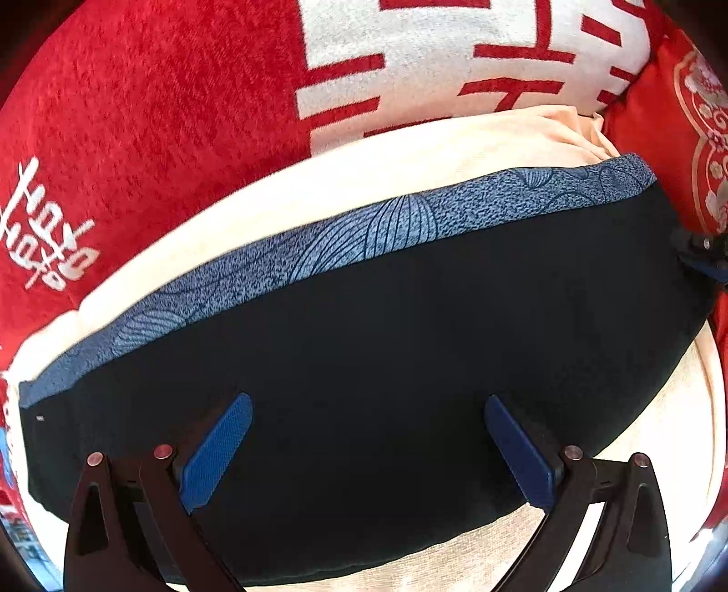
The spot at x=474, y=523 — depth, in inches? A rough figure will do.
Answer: 4 in
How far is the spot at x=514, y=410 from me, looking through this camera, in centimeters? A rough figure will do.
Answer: 10 cm
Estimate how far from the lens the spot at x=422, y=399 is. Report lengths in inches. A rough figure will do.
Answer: 5 in
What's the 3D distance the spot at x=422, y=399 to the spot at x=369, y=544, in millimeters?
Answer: 79 mm
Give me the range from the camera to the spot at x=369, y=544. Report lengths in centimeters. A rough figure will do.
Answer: 10 cm
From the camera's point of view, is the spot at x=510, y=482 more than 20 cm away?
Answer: no
